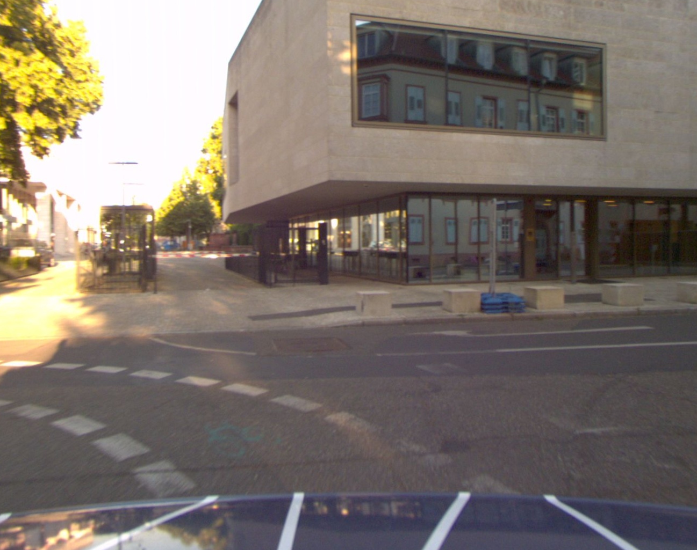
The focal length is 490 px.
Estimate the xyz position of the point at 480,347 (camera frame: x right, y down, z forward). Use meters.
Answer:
(2.17, 1.21, 8.61)

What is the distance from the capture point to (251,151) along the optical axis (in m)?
19.5

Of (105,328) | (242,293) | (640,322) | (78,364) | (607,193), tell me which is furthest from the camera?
(607,193)

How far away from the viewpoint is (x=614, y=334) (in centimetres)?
988

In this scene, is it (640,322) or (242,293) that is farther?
(242,293)

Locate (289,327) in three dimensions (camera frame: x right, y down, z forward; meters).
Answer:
(-1.30, 1.08, 10.31)

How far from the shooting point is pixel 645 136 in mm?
15557

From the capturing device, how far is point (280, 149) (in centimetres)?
1574

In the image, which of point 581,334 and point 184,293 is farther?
point 184,293

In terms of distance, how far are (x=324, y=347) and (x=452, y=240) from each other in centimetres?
2664

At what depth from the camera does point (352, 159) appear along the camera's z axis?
12261 millimetres

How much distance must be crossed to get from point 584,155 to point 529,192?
73.1 inches

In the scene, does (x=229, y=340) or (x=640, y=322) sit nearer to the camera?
(x=229, y=340)

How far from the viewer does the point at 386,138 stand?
12.5 meters

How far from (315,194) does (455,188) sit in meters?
4.22

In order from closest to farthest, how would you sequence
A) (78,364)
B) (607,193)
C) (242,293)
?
(78,364), (242,293), (607,193)

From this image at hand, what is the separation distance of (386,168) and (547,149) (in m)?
4.99

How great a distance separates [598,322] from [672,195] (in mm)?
9081

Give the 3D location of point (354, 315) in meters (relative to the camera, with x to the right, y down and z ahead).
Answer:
(0.08, 0.94, 11.71)

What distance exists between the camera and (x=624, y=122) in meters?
15.2

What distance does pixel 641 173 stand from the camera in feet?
51.2

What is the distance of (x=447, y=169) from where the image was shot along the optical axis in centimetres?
1326

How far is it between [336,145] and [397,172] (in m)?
1.80
